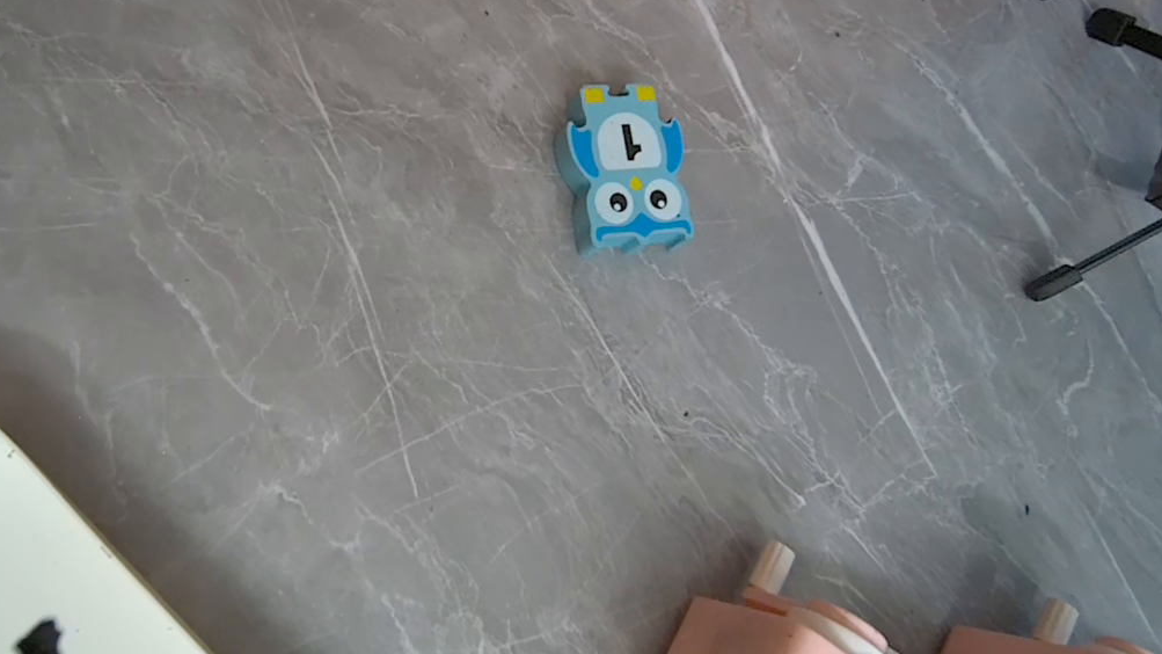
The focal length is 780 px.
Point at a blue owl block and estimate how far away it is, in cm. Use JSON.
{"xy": [621, 150], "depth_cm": 34.1}
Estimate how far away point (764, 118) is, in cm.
38.2
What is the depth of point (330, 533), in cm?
29.5
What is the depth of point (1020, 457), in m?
0.364
